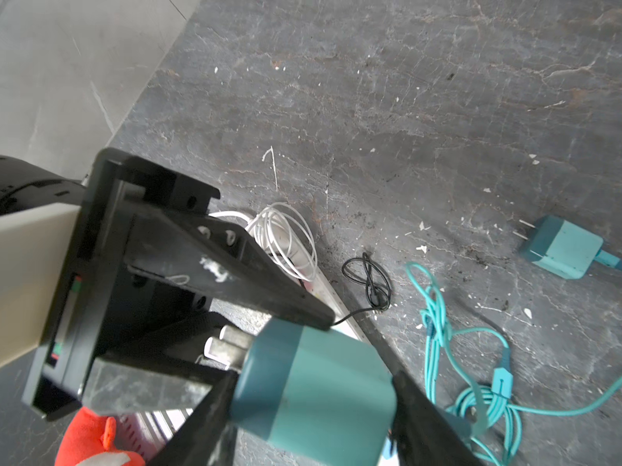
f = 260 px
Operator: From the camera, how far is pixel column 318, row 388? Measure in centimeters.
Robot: Approximately 7.6 cm.
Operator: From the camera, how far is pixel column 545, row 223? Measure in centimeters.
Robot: Approximately 23.9 cm.
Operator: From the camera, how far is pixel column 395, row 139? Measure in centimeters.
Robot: Approximately 33.0 cm.
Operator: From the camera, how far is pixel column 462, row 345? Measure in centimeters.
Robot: Approximately 26.8 cm.
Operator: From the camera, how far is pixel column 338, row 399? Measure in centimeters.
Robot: Approximately 7.6 cm.
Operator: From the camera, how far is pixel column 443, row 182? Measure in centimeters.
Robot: Approximately 30.1 cm.
